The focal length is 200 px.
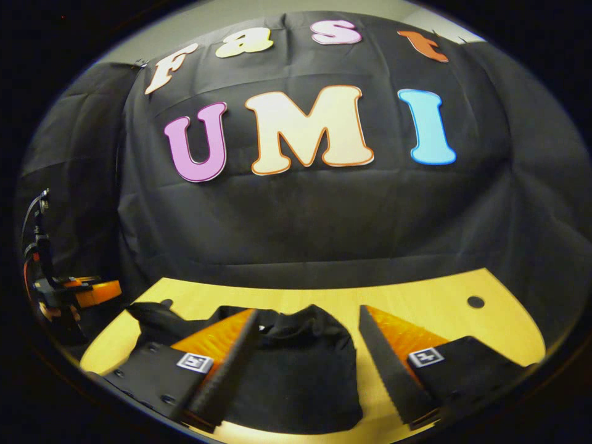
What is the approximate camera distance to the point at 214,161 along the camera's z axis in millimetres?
604

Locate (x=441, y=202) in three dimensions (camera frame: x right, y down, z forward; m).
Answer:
(0.487, -0.089, 0.554)

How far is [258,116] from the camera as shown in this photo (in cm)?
54.5

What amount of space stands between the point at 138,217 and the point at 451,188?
4.031ft

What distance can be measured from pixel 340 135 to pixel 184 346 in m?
0.61

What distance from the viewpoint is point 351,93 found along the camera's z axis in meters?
0.49

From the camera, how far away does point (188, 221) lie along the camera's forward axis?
688 millimetres

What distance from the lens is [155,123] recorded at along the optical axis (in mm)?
561

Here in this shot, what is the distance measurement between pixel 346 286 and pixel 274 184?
0.48 metres

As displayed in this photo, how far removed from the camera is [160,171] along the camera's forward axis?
2.055ft

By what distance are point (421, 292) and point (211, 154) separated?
76.6 centimetres

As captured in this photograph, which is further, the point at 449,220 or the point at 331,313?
the point at 449,220

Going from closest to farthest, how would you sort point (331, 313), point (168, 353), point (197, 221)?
point (168, 353), point (331, 313), point (197, 221)

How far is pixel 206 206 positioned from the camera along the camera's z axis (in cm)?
65.9

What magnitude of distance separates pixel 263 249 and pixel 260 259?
5.0 centimetres

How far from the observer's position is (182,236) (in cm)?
71.1

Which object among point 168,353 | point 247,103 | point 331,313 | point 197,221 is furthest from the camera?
point 197,221

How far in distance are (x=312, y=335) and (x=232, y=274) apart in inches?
20.27

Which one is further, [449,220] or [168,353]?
[449,220]

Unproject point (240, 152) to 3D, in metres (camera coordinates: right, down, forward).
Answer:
(-0.174, -0.250, 0.589)

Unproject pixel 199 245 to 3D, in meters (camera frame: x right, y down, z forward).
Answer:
(-0.373, 0.095, 0.717)

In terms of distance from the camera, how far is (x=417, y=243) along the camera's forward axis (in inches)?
24.38

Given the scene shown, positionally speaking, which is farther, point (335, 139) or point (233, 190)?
point (233, 190)
